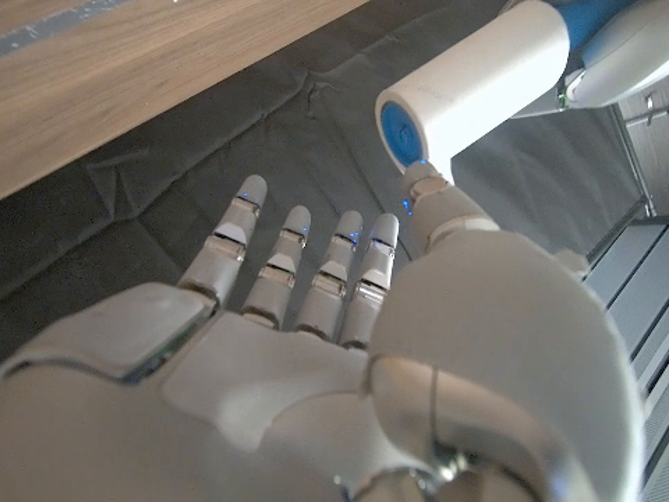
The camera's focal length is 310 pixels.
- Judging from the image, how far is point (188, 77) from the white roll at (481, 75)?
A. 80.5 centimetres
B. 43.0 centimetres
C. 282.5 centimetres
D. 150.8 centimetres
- B
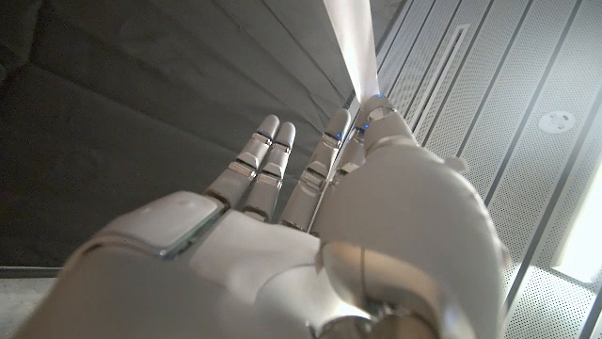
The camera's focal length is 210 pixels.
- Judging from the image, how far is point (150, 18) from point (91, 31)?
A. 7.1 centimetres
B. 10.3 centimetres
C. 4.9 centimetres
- B
